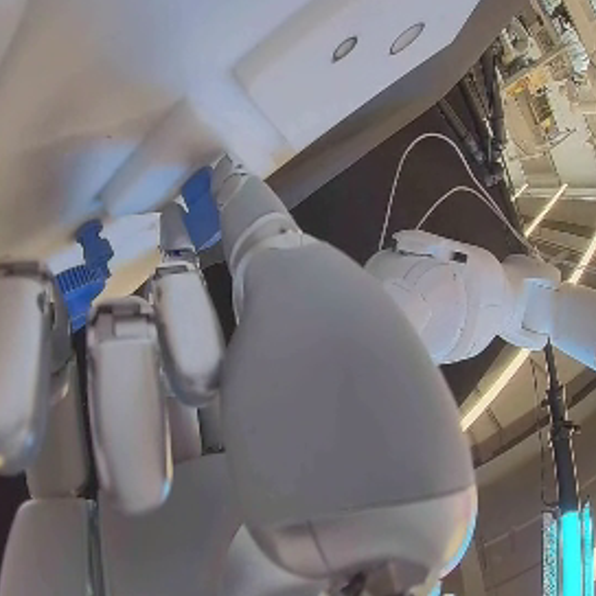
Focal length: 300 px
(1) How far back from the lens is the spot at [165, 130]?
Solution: ~3.5 inches
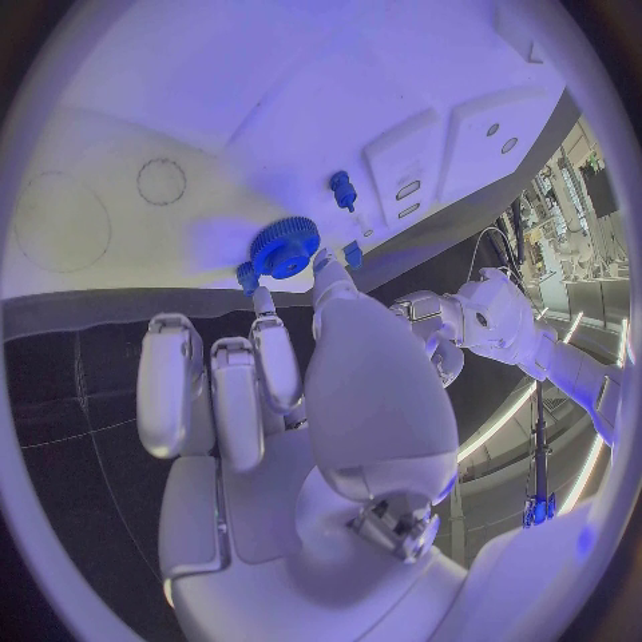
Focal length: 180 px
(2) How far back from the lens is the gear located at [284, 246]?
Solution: ~5.2 inches
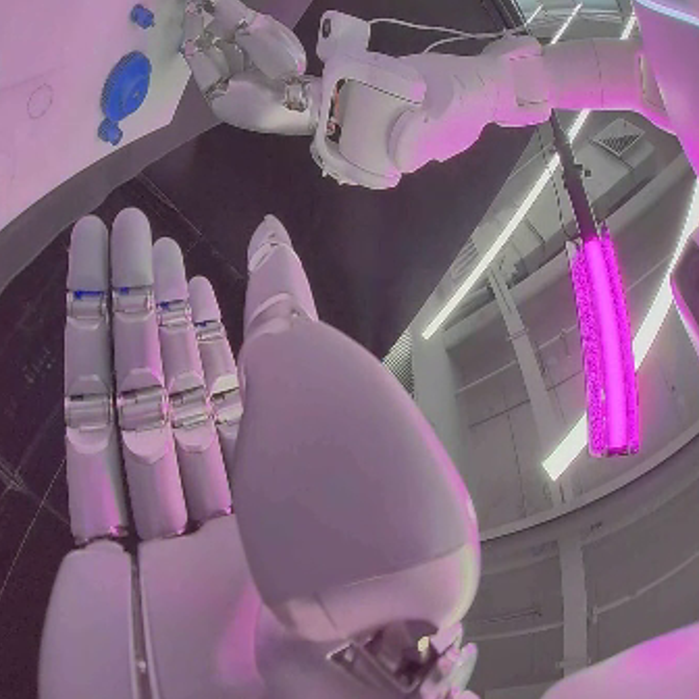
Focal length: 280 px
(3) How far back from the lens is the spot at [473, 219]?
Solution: ~51.9 inches
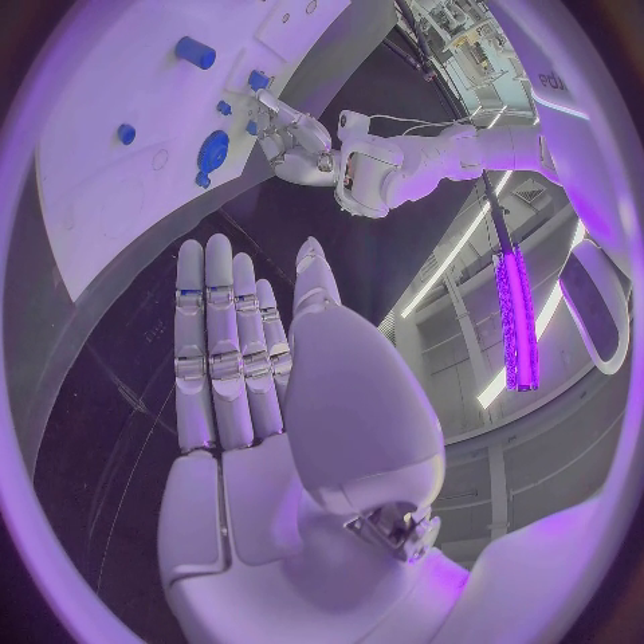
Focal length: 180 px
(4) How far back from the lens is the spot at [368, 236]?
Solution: ~46.0 inches
